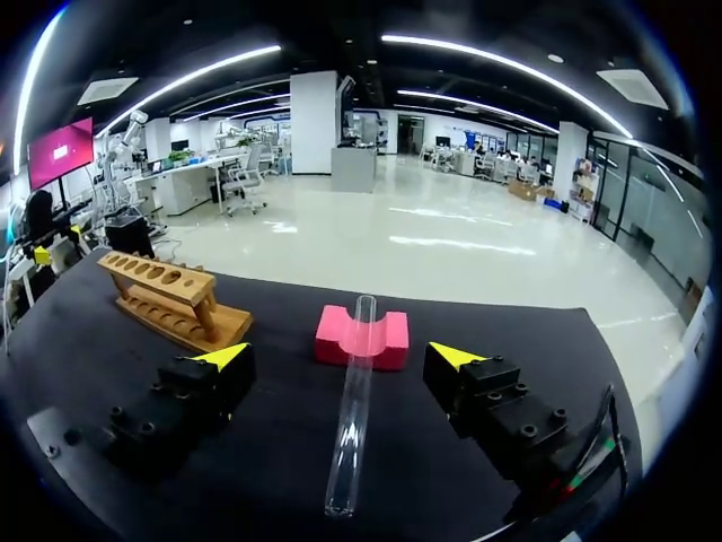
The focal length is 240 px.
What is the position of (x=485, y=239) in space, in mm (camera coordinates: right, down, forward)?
(1584, -258, 2376)

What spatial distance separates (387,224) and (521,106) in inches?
213.54

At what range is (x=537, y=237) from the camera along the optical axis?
101.44 inches

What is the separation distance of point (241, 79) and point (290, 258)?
4571 millimetres

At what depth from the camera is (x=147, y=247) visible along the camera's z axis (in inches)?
58.60

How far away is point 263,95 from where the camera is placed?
14.902 feet

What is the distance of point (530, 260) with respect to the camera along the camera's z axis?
6.614 ft

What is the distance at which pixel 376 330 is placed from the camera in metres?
0.21

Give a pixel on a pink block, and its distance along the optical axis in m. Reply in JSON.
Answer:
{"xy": [363, 337], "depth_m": 0.209}

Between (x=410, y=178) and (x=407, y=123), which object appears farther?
(x=407, y=123)

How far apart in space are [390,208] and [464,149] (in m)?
3.88

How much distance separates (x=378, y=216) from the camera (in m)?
2.83

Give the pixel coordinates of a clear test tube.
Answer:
(351, 405)

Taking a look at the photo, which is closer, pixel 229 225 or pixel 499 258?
pixel 499 258

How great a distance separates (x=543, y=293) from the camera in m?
1.54

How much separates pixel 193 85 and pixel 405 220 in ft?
16.77

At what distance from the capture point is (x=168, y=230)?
2453 mm

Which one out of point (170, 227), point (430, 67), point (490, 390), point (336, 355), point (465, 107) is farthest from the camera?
point (465, 107)

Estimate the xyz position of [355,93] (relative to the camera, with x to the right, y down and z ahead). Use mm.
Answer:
(235, -4092, 4704)
